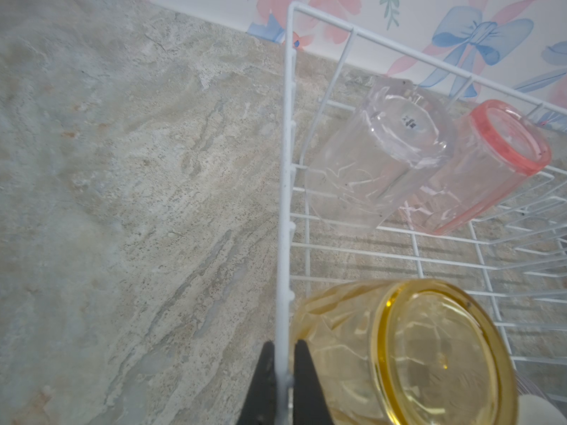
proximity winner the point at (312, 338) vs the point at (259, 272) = point at (312, 338)
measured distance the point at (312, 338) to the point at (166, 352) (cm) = 11.9
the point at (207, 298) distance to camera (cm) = 18.2
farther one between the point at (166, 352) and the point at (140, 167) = point at (140, 167)
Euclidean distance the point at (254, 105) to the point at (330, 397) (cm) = 26.3
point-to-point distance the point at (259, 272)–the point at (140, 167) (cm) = 13.4
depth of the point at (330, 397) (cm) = 8.8
